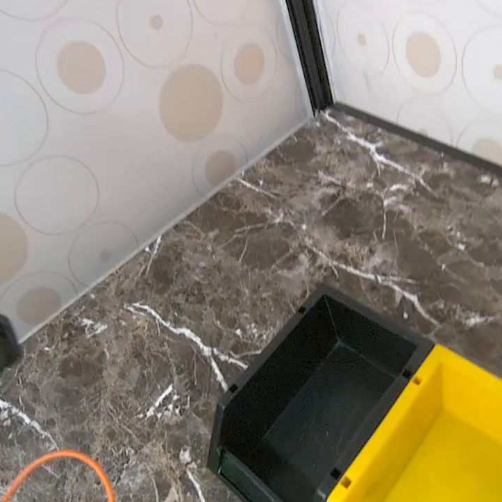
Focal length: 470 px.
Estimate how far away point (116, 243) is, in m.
0.711
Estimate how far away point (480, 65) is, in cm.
56.1
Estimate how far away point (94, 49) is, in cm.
57.7
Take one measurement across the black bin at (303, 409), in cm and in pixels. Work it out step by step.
Actual span ≈ 18.0 cm
Opposite edges: (242, 497), (369, 309)
Apparent span = √((369 − 242)² + (497 − 309)²) = 227 px
